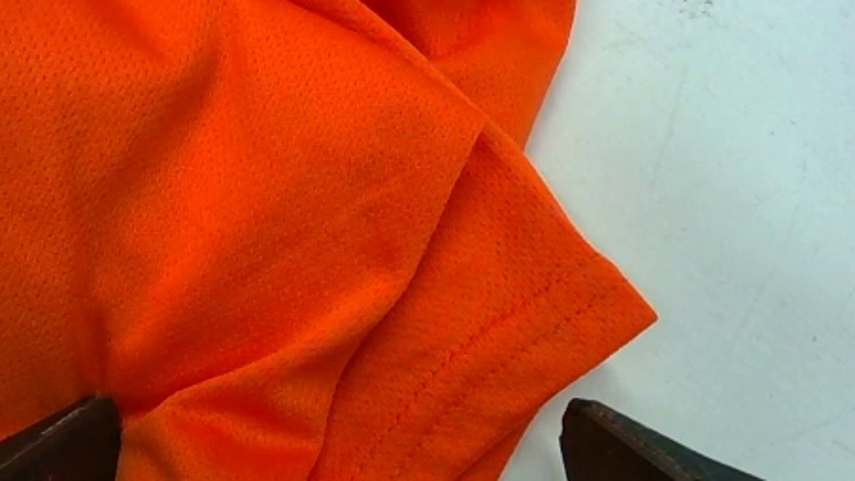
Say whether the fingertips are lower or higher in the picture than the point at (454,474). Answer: Higher
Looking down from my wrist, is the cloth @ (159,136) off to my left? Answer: Yes
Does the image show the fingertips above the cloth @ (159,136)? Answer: No
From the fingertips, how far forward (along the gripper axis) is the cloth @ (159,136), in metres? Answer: Around 0.025 m
